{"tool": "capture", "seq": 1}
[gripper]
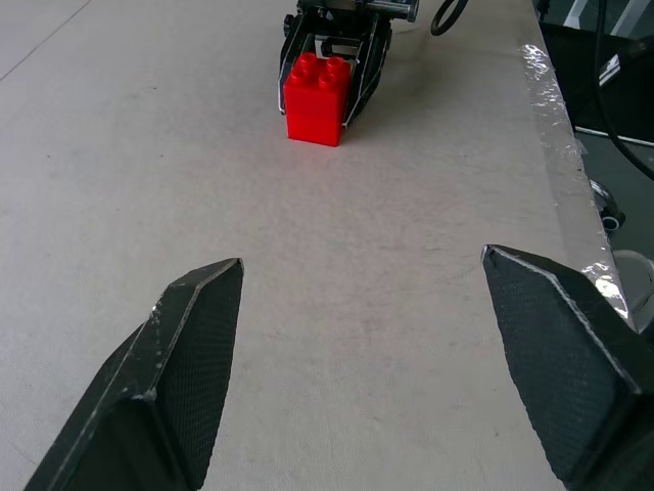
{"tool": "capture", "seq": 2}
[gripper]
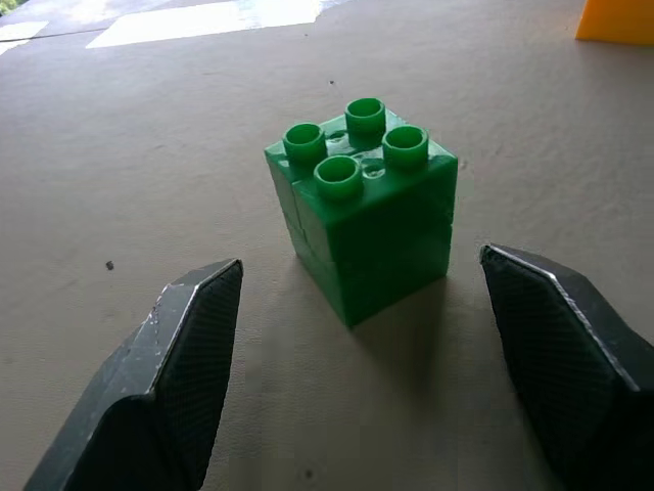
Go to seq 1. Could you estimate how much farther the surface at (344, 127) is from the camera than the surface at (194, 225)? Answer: Roughly 1.5 in farther from the camera.
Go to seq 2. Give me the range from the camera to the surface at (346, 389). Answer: That's 3.6 in.
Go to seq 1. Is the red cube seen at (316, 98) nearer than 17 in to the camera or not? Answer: yep
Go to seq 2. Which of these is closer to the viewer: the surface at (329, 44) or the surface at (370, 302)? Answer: Going with the surface at (370, 302).
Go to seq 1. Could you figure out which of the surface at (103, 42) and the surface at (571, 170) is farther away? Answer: The surface at (103, 42) is the farther one.
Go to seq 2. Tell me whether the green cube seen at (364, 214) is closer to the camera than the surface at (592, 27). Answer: yep
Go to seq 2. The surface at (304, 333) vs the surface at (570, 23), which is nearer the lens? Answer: Looks like the surface at (304, 333).
